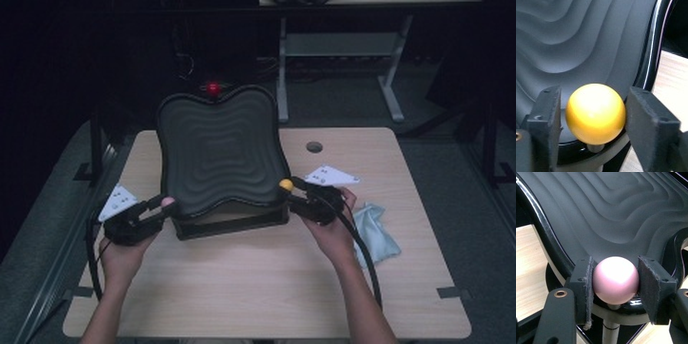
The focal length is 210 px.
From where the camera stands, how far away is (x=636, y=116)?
0.086m

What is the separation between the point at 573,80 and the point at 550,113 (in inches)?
3.41

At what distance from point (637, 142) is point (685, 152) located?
2.3cm

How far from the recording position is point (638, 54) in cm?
15.6

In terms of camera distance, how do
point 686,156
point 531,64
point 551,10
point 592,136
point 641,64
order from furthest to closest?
1. point 551,10
2. point 531,64
3. point 641,64
4. point 592,136
5. point 686,156

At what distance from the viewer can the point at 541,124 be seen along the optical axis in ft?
0.215

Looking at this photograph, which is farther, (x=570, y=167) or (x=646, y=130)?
(x=570, y=167)

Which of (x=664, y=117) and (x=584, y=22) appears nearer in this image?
(x=664, y=117)

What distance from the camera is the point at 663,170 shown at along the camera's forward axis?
76 millimetres

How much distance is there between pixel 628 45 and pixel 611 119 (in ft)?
0.290

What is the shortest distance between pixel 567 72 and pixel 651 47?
2.50 inches

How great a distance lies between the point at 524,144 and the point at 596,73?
0.337ft

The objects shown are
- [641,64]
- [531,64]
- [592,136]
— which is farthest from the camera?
[531,64]

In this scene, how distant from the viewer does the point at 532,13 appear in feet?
0.643

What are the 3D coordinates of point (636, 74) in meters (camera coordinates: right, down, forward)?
(0.023, -0.008, 0.147)

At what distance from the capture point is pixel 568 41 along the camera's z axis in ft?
0.570

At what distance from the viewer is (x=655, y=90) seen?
338 mm

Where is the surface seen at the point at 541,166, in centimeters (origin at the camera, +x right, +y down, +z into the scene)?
(-2.1, 2.8, 7.0)

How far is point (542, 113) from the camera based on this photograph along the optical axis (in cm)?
7.1

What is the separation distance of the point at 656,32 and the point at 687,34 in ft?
4.834

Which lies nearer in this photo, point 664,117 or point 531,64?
point 664,117

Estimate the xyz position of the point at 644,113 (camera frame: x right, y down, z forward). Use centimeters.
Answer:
(1.5, 1.0, 7.8)

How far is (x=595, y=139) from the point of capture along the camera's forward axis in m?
0.087
